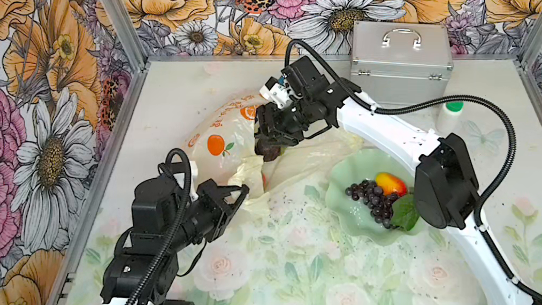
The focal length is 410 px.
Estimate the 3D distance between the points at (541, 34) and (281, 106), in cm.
83.7
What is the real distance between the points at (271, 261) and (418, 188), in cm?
39.9
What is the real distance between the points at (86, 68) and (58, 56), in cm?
11.3
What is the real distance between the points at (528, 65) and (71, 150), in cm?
130.6
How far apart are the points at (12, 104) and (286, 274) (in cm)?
62.1
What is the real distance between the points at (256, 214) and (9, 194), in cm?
45.5
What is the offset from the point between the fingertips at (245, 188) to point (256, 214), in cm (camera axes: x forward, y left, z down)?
-2.0, -2.4, 4.5
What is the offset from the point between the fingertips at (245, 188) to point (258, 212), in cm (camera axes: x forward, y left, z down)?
-2.9, -2.9, 3.8
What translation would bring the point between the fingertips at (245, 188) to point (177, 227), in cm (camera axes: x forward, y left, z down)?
-14.1, 8.1, 3.0
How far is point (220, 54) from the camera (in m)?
1.286
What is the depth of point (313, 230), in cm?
90.0
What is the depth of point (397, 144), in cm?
64.3
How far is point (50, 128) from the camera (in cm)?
86.7
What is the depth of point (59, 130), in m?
0.896
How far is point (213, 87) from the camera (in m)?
1.180
